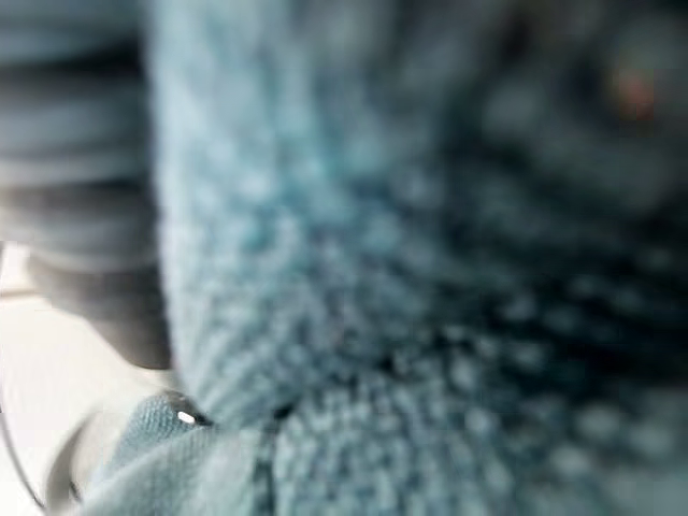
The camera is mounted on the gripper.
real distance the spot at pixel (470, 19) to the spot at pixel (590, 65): 3 centimeters
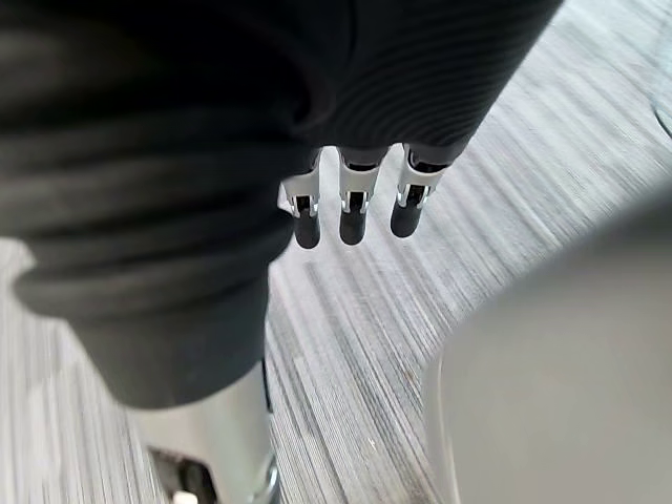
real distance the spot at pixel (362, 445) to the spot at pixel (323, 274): 31 centimeters
